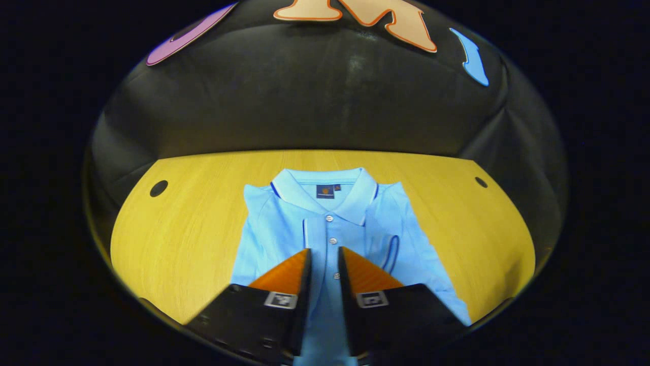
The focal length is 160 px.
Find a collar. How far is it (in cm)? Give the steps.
Position in the image: (285, 184)
Edges: (279, 172), (373, 200)
Size in pixels = sqrt((373 - 279)^2 + (200 - 172)^2) = 98 px
Actual size: about 15.9 cm
Distance from the camera = focal length * actual size / size in pixels = 160 * 15.9 / 98 = 26.0 cm
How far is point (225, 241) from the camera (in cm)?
16.4
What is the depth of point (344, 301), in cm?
7.0
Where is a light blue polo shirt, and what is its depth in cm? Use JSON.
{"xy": [321, 211], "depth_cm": 21.3}
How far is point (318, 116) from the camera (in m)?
0.28
